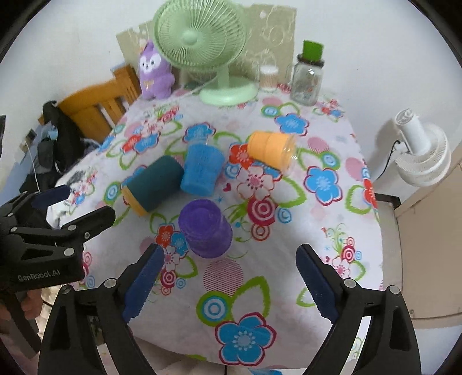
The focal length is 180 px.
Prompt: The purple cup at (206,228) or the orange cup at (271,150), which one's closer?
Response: The purple cup

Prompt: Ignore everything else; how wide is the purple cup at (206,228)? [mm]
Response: ~52 millimetres

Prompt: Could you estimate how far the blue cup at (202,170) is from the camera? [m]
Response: ~0.267 metres

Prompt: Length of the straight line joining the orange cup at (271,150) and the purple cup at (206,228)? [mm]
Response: ~166 millimetres

